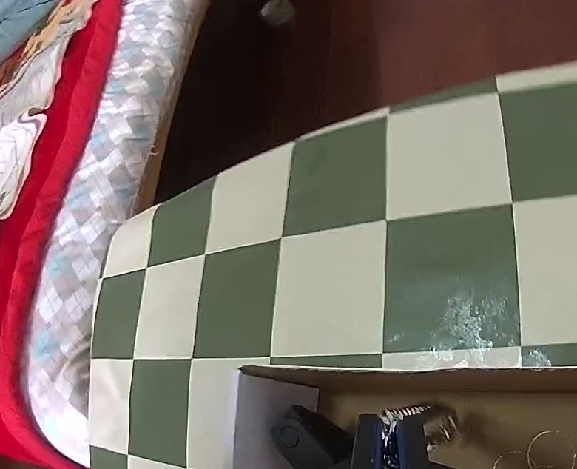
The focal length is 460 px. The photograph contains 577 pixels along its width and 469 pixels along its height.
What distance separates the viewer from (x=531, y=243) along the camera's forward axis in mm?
212

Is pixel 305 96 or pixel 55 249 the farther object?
pixel 305 96

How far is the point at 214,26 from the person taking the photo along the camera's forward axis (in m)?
1.473

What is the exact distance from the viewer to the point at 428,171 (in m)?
0.264

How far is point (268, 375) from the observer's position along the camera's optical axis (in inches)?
8.13

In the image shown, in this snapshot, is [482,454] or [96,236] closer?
[482,454]

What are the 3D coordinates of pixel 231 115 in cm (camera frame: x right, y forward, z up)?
(-15.9, 118.1, 31.7)

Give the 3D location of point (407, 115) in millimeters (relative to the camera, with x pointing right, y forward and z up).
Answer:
(76, 290, 81)

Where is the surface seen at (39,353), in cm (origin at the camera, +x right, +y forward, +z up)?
(-27.5, 42.9, -11.1)

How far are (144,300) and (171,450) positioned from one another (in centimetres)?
12.9

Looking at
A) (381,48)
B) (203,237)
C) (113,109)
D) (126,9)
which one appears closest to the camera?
(203,237)

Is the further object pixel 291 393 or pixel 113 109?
pixel 113 109

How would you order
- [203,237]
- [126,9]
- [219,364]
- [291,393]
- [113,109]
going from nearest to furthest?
[291,393] → [219,364] → [203,237] → [113,109] → [126,9]

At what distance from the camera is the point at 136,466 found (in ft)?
1.052

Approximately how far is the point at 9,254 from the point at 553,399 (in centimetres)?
58.5

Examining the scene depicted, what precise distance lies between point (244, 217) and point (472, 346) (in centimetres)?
19.2

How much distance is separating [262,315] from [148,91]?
0.440 m

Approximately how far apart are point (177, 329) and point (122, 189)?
0.849 ft

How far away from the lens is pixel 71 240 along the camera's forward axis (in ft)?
1.606

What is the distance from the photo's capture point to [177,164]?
1.235 meters

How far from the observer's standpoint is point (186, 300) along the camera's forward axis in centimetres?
34.5

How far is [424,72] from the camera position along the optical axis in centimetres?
87.7

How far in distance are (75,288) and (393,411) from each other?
38.5cm
